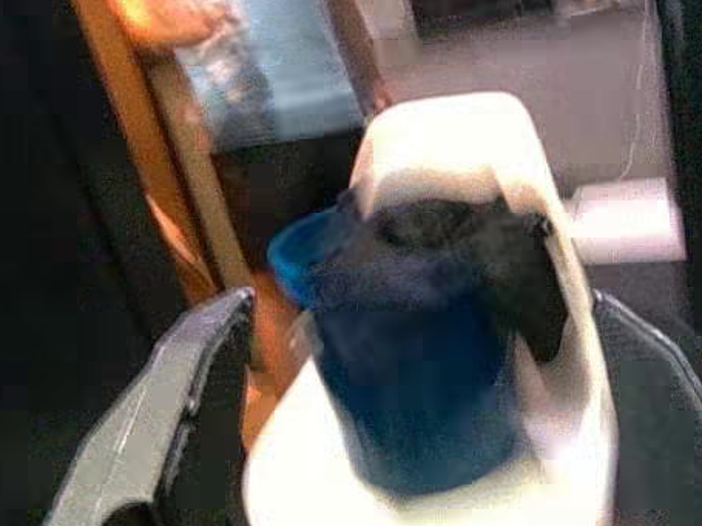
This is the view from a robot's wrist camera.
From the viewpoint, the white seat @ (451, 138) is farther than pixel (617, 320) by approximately 0.770m.
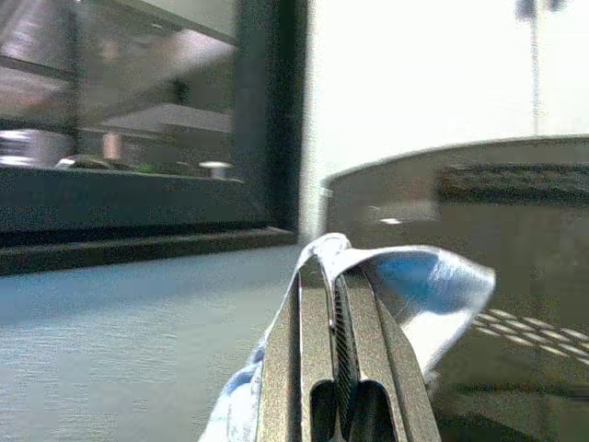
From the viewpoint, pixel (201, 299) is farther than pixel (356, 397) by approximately 0.434m.
